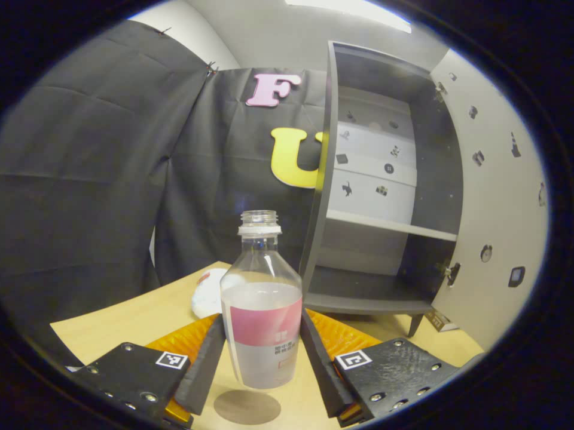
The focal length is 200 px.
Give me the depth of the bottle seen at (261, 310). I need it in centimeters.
Roughly 10.4 centimeters
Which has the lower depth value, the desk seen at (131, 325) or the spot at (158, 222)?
The desk seen at (131, 325)
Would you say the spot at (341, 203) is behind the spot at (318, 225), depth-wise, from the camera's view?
Yep
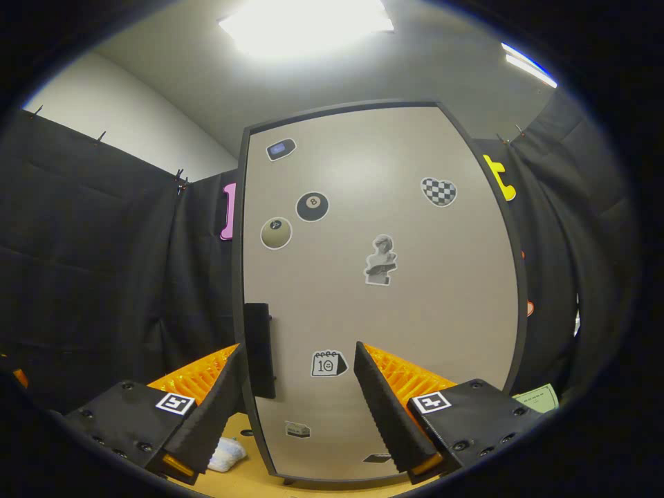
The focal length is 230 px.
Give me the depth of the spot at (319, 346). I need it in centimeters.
Roughly 23.3 centimeters
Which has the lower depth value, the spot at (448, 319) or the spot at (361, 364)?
The spot at (361, 364)
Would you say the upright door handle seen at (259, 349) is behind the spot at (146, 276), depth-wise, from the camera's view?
Nope
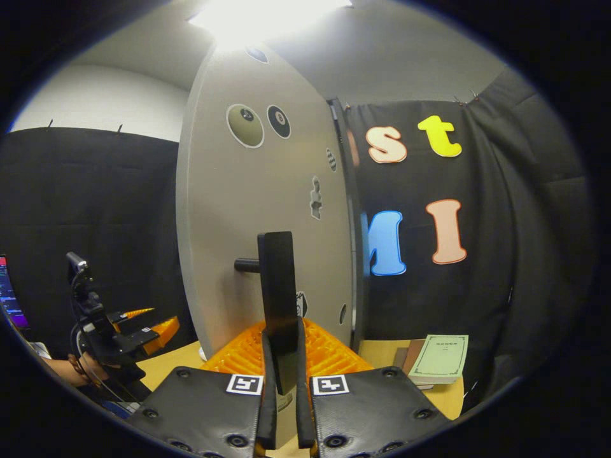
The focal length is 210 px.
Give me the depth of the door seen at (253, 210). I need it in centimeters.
Roughly 15.3 centimeters
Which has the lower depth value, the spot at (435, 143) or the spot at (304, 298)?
The spot at (304, 298)
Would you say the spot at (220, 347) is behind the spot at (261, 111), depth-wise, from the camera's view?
Nope
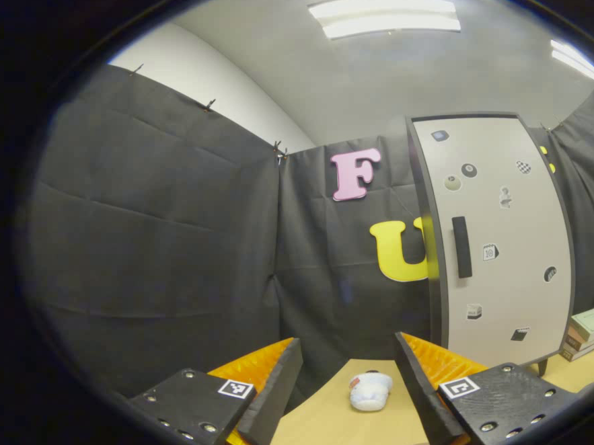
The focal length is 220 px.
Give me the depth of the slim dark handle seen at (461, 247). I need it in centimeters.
Roughly 31.3 centimeters
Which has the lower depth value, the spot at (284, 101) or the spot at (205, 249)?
The spot at (205, 249)
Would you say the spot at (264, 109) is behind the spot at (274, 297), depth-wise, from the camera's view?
Yep
